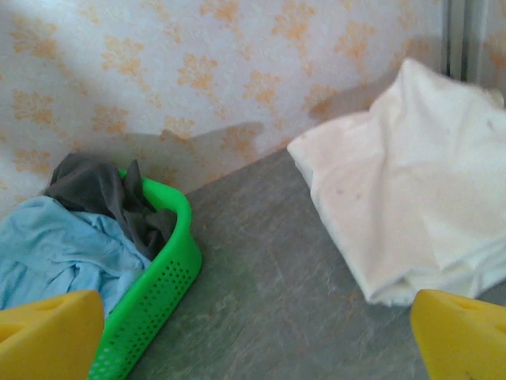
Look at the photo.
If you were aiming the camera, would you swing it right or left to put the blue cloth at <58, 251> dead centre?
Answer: left
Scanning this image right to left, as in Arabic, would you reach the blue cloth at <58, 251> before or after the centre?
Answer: after
